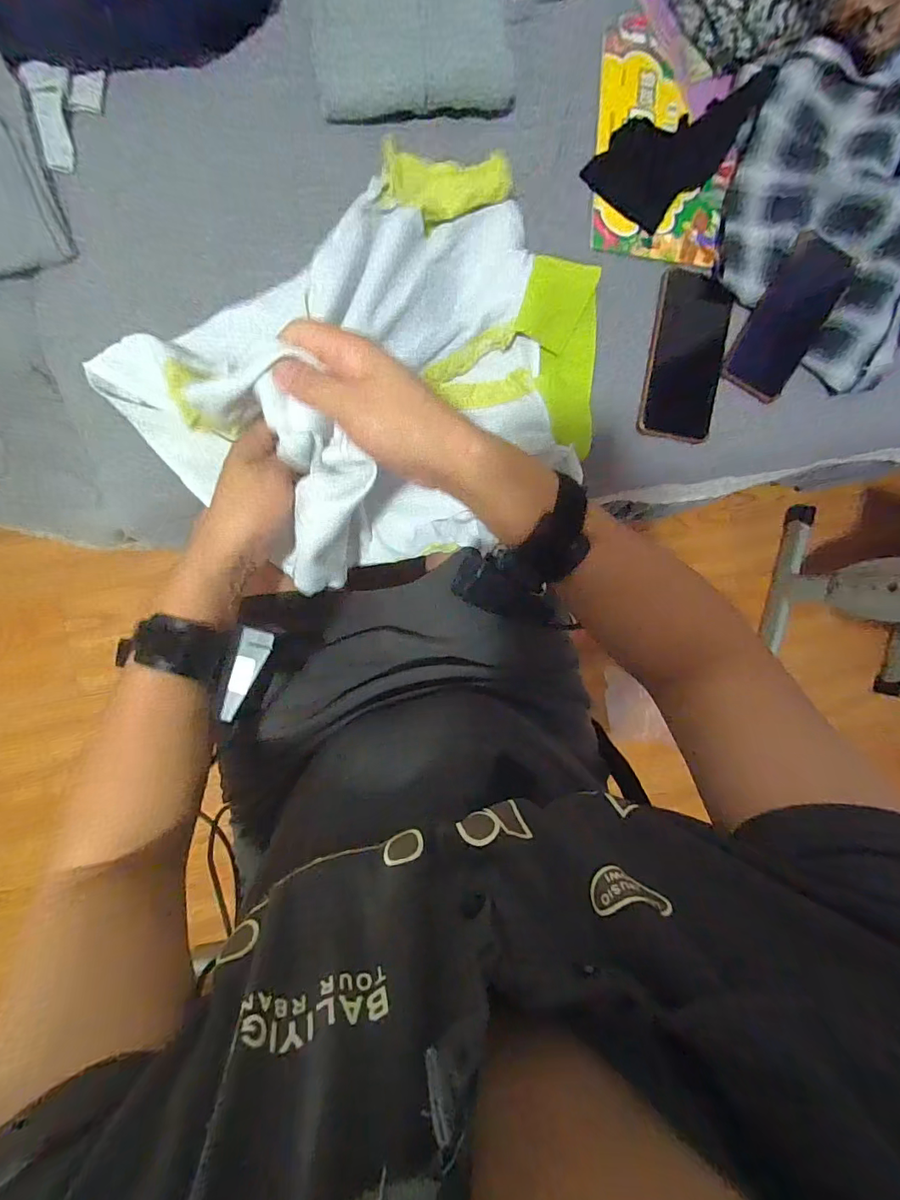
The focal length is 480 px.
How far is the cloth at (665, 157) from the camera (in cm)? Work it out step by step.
Edge pixels: (618, 214), (774, 66)
Real size parallel to the image plane: about 21.2 cm
Size in the image = sqrt((774 - 618)^2 + (214 - 66)^2) = 215 px
Distance = focal length * real size / size in the image = 480 * 21.2 / 215 = 47.3 cm
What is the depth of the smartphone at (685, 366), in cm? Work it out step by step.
Edge pixels: (702, 272), (672, 440)
Real size parallel to the image plane: about 17.9 cm
Size in the image = sqrt((702 - 672)^2 + (440 - 272)^2) = 171 px
Distance = focal length * real size / size in the image = 480 * 17.9 / 171 = 50.2 cm
